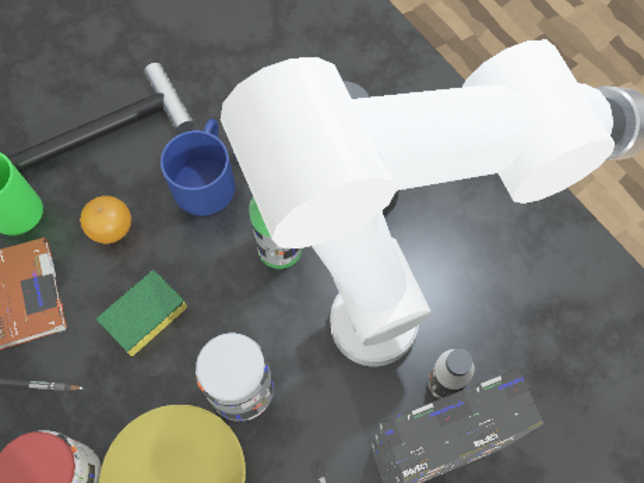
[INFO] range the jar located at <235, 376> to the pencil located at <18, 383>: 12.3in
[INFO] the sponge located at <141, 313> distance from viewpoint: 41.1in
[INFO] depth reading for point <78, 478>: 35.8in
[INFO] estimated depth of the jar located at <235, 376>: 35.5in
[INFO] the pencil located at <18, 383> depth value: 40.8in
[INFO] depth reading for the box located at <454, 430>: 31.7in
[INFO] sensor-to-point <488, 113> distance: 22.2in
